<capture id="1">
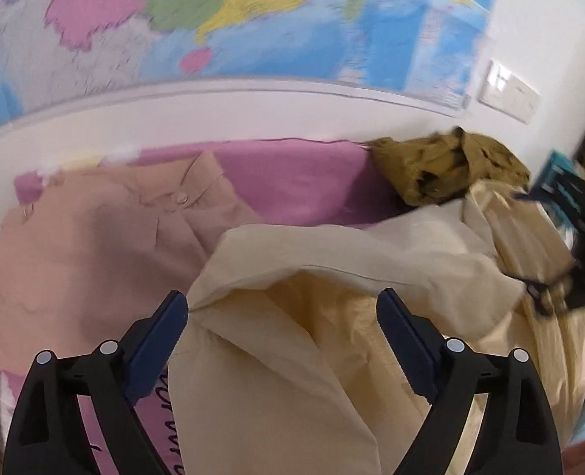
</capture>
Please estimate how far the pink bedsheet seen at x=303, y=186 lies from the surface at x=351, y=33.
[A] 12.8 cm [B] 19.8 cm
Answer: [B] 19.8 cm
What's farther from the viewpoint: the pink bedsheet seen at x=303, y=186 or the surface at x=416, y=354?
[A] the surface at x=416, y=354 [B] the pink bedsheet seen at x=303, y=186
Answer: [B] the pink bedsheet seen at x=303, y=186
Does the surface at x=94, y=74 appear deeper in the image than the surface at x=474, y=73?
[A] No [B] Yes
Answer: [A] No
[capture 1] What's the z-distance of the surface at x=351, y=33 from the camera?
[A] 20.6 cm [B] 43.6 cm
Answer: [A] 20.6 cm
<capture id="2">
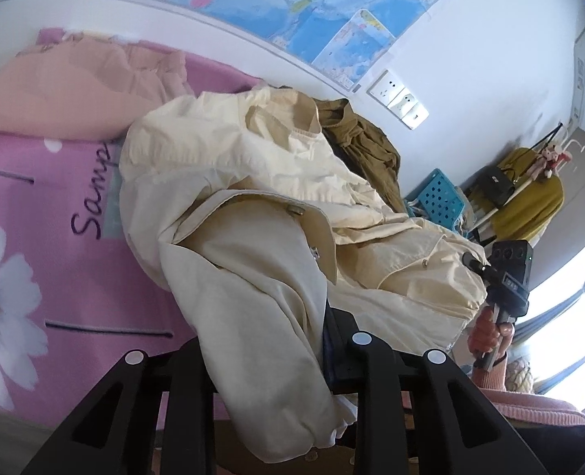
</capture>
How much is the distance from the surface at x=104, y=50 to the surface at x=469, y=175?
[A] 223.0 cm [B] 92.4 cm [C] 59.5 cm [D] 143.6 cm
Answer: [D] 143.6 cm
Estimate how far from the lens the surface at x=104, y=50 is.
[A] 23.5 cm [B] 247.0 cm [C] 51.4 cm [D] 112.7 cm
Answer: [A] 23.5 cm
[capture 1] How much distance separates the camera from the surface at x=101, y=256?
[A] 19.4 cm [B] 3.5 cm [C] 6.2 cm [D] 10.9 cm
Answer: [A] 19.4 cm
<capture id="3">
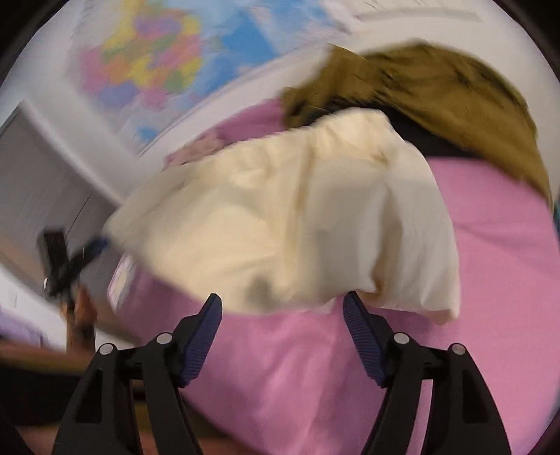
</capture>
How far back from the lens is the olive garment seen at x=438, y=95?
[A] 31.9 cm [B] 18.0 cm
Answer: [B] 18.0 cm
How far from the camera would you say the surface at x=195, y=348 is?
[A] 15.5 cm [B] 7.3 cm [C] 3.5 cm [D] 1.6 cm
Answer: [B] 7.3 cm
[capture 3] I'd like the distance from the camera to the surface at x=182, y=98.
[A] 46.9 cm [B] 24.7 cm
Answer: [A] 46.9 cm
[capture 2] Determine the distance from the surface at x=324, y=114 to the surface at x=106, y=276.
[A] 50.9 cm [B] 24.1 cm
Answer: [A] 50.9 cm
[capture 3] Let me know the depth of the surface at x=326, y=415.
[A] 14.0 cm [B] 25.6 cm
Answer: [A] 14.0 cm
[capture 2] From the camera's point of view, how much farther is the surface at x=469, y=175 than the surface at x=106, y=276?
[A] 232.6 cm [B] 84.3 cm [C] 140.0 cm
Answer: [B] 84.3 cm
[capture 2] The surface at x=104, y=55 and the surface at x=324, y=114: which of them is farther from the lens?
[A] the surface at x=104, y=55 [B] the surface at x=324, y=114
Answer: [B] the surface at x=324, y=114
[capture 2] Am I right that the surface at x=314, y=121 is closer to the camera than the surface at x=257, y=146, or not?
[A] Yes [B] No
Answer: [B] No
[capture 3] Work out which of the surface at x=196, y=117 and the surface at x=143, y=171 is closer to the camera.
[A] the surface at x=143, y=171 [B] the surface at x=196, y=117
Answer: [B] the surface at x=196, y=117
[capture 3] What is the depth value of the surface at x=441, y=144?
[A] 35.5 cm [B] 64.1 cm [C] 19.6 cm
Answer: [C] 19.6 cm
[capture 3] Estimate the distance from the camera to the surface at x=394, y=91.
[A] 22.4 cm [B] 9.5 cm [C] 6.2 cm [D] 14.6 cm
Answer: [A] 22.4 cm
